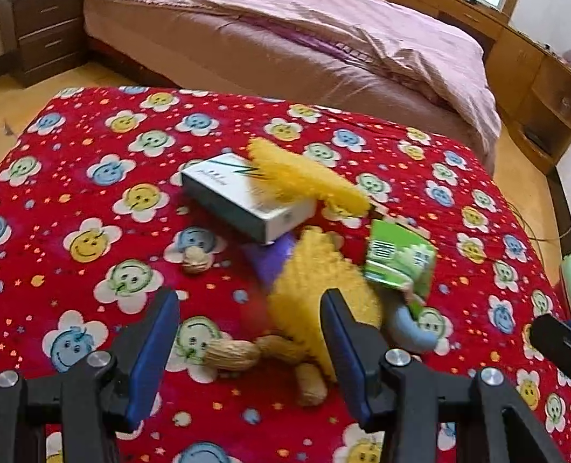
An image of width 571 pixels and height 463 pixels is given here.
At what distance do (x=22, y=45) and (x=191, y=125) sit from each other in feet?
5.029

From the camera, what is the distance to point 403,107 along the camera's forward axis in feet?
2.640

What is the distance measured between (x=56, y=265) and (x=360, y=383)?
19.3 centimetres

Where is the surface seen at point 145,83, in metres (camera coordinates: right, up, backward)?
(-0.618, 0.662, -1.275)

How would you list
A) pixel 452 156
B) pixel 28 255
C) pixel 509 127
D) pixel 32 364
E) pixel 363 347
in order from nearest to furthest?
pixel 363 347, pixel 32 364, pixel 28 255, pixel 452 156, pixel 509 127

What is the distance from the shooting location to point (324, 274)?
0.165 meters

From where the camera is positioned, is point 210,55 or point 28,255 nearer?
point 28,255

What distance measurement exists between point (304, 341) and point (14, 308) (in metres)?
0.172

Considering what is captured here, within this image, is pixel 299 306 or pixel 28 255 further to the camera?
pixel 28 255

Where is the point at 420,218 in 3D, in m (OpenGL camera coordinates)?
(0.127, 0.011, -0.293)

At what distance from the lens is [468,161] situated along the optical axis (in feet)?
1.313

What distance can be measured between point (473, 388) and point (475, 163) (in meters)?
0.420

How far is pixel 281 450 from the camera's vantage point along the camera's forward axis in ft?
0.477

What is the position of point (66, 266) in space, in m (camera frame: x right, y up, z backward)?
(-0.139, -0.025, -0.178)

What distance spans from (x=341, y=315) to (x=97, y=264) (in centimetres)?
16.0

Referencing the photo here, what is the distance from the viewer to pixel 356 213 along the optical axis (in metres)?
0.231

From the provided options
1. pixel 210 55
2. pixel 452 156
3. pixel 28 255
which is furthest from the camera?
pixel 210 55

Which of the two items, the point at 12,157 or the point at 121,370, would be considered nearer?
the point at 121,370

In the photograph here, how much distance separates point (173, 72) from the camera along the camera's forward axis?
3.712 ft

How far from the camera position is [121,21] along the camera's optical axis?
110.2 centimetres

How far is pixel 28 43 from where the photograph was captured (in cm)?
102.4

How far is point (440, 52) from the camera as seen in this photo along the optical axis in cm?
81.7

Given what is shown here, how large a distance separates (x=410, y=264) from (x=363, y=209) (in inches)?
2.02
